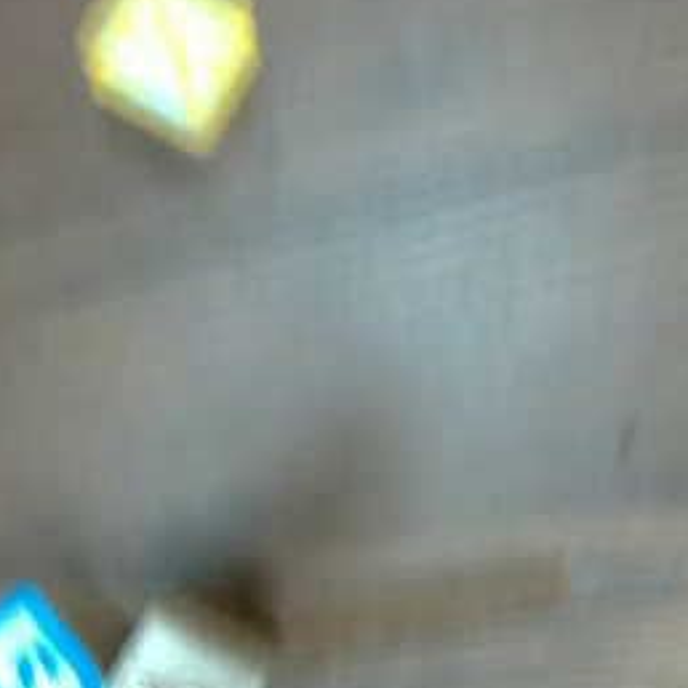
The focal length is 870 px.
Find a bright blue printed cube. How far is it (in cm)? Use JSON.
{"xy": [17, 673], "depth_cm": 19.3}
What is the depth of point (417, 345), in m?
0.23
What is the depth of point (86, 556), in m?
0.22
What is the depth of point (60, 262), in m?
0.22
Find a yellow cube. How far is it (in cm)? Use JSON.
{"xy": [172, 30], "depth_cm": 19.0}
